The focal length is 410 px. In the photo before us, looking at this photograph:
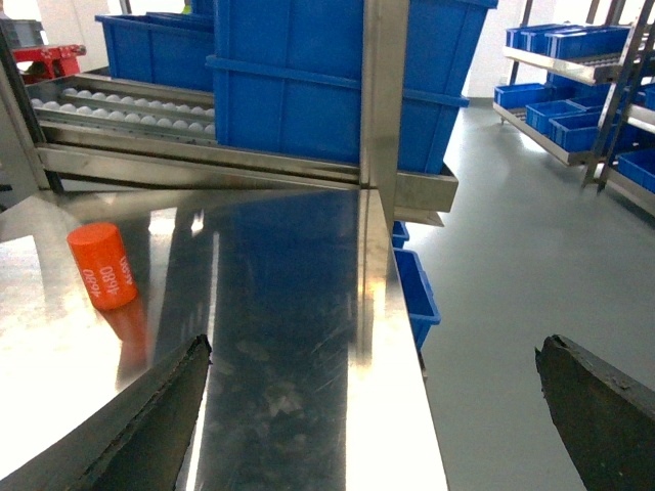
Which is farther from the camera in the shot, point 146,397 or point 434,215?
point 434,215

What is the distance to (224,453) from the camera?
29.7 cm

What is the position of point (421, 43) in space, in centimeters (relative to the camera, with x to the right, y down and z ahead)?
(14.7, -36.3, 69.9)

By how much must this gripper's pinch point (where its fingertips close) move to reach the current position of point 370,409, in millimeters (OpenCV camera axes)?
(20, 103, 229)

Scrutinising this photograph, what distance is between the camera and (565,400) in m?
0.09

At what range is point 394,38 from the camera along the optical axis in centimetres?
61.8

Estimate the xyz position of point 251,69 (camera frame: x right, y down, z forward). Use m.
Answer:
(-0.149, -0.328, 0.720)

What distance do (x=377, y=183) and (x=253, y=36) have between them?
0.34 m

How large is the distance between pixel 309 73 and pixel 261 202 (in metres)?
0.25

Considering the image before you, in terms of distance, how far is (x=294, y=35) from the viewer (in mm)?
706

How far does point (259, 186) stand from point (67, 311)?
0.40 meters

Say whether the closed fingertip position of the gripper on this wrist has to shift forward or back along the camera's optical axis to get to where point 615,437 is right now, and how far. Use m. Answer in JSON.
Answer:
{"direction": "back", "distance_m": 0.026}

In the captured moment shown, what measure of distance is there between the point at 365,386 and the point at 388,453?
0.07 meters

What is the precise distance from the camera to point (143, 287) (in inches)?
18.66

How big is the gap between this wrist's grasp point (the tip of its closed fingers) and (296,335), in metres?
0.32

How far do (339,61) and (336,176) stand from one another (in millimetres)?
201

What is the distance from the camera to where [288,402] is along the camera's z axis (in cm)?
33.6

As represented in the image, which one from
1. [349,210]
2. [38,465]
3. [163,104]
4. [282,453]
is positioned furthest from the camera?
[163,104]

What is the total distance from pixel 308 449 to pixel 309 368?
8.0 centimetres

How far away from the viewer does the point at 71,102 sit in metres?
1.03

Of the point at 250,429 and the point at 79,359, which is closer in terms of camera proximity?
the point at 250,429

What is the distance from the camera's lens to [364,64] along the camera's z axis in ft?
2.12

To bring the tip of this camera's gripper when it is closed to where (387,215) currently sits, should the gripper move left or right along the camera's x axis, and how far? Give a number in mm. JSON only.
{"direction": "right", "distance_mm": 88}

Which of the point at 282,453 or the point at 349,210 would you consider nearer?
the point at 282,453

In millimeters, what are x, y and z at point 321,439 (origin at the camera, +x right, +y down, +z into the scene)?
(-10, 140, 307)

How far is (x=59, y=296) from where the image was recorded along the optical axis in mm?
459

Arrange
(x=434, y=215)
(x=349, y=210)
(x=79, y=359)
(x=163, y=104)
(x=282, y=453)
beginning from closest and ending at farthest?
(x=282, y=453), (x=79, y=359), (x=349, y=210), (x=434, y=215), (x=163, y=104)
